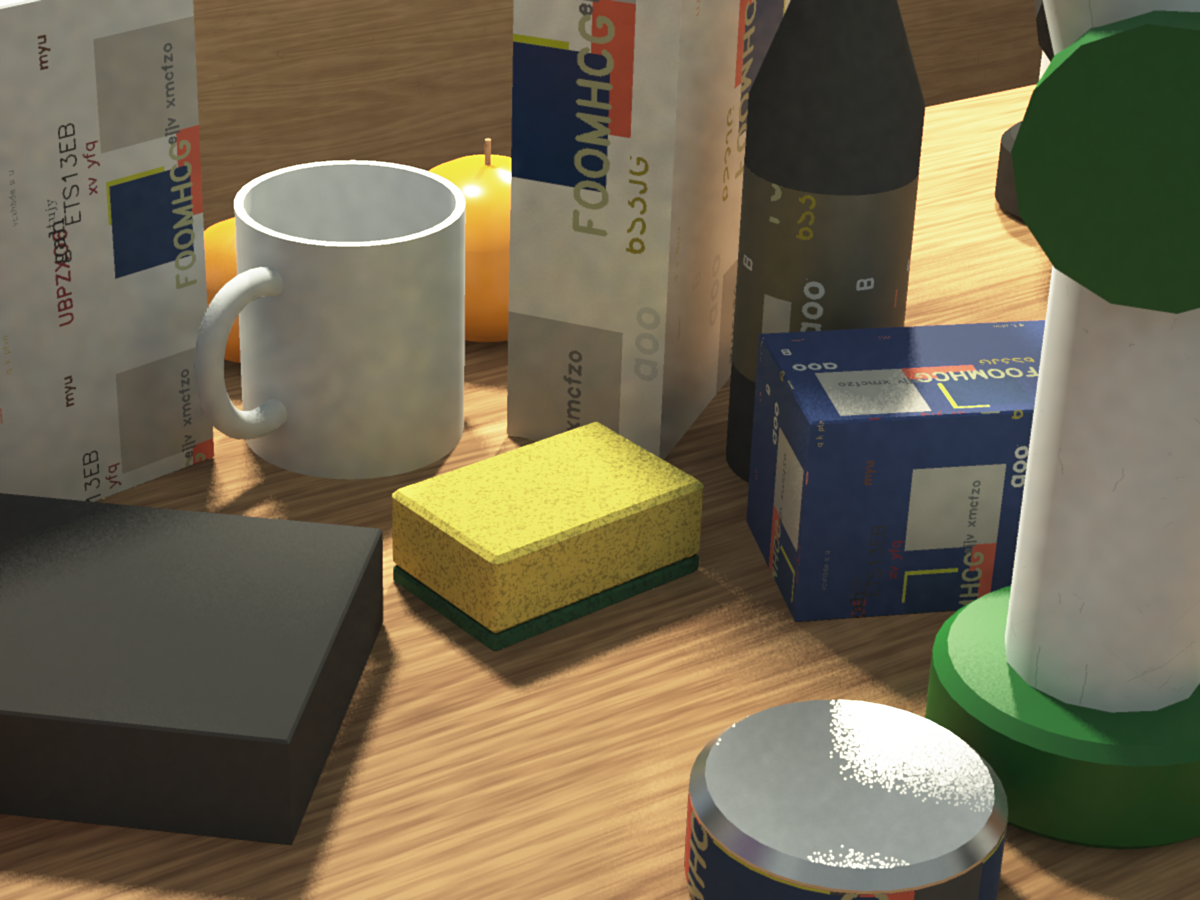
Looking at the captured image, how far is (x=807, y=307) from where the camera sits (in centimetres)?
82.2

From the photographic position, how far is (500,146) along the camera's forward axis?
1.440m

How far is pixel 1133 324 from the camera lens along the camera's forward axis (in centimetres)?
62.4

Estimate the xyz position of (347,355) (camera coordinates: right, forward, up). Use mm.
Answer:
(-87, 835, 33)

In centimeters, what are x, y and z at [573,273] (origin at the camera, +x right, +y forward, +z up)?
(-0.9, 85.1, 6.2)

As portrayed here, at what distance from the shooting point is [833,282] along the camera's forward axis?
817mm

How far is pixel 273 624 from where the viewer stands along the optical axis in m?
0.703

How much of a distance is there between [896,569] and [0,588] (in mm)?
280

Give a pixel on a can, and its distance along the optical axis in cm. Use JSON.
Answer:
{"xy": [842, 809], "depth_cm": 63.1}

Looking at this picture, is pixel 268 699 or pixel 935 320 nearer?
pixel 268 699

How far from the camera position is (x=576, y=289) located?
2.799 ft

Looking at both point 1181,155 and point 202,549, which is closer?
point 1181,155

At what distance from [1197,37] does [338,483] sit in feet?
1.250

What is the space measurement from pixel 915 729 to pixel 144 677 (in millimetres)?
215

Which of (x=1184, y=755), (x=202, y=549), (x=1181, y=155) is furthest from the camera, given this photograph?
(x=202, y=549)

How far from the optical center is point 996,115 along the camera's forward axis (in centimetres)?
122.4

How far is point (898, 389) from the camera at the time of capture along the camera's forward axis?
769 millimetres

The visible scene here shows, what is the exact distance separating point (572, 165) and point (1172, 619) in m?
0.278
